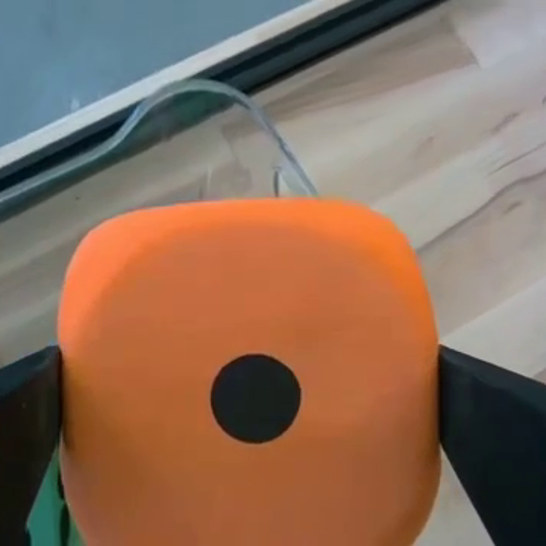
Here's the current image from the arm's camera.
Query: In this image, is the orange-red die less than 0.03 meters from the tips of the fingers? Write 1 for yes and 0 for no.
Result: 1
